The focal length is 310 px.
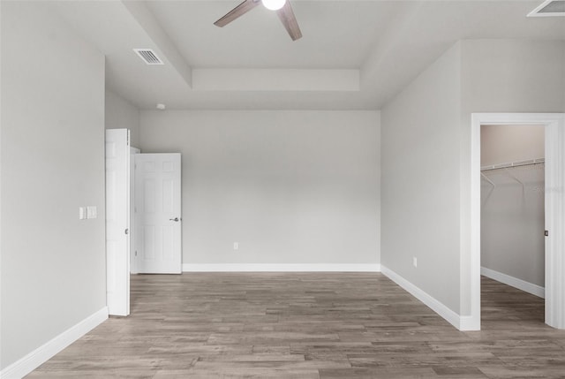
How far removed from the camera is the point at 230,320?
3.25 m

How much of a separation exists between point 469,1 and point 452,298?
2681mm

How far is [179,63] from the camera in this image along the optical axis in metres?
3.86

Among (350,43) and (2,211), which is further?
(350,43)

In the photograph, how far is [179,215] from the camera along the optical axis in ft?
17.1

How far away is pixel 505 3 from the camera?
2443mm

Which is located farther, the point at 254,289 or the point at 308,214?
the point at 308,214

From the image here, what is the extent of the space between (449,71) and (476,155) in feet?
2.99

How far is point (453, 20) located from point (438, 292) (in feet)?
8.93

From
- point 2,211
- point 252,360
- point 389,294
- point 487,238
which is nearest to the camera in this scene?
point 2,211

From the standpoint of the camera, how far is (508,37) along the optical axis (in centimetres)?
296

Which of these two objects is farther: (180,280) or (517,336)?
(180,280)

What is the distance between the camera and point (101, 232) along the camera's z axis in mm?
3215

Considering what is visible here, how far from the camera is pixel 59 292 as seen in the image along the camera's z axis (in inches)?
102

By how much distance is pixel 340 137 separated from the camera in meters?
5.43

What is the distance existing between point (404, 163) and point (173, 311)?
3.54 meters

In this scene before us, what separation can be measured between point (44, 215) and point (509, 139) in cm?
569

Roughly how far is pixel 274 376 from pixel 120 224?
2.24 meters

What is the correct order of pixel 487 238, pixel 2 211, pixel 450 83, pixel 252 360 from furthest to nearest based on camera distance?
pixel 487 238, pixel 450 83, pixel 252 360, pixel 2 211

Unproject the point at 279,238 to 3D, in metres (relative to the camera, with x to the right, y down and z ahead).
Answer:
(-0.05, 0.86, 5.40)

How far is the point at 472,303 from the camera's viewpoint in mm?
2986

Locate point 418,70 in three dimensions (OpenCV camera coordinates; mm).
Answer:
(1650, -1442, 3742)

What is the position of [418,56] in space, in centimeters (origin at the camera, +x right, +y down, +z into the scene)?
(148, -145, 336)
